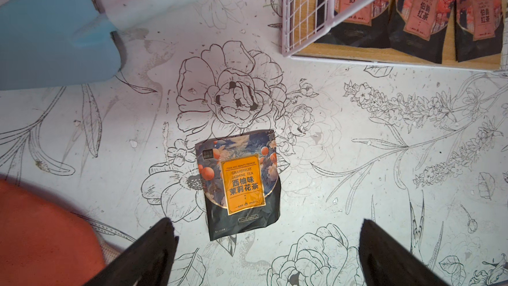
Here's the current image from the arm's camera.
Question: The orange rubber glove at (38, 235), relative to the gripper: left side or right side?
Answer: Left.

Question: How much approach distance remains between the fingertips and the orange rubber glove at (38, 235)? Give it in centimetres. A rough figure will do.
Answer: 4cm.

Question: What is the distance that the fingertips are from the pale blue trowel at (54, 30)? Give it in centimetres. A rough figure will do.
Answer: 21cm.

Question: In the camera on the hand, the orange rubber glove at (38, 235) is how much up or down from the gripper center line? Give it in centimetres. A rough figure will do.
Answer: 6cm down.

